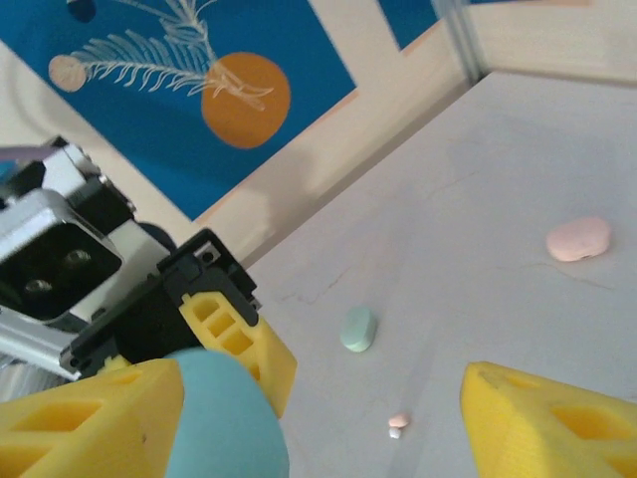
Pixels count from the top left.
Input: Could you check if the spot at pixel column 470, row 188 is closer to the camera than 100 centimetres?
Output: Yep
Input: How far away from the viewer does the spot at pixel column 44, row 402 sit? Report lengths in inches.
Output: The spot at pixel column 44, row 402 sits about 2.7 inches away.
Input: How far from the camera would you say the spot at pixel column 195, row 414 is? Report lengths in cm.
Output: Somewhere near 13.2 centimetres.
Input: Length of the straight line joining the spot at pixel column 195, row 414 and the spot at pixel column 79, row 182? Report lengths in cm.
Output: Approximately 10.5 centimetres.
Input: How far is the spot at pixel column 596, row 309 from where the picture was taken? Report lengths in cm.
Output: Estimated at 38.1 centimetres.
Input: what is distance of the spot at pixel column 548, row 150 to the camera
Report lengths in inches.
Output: I'd say 21.8 inches.
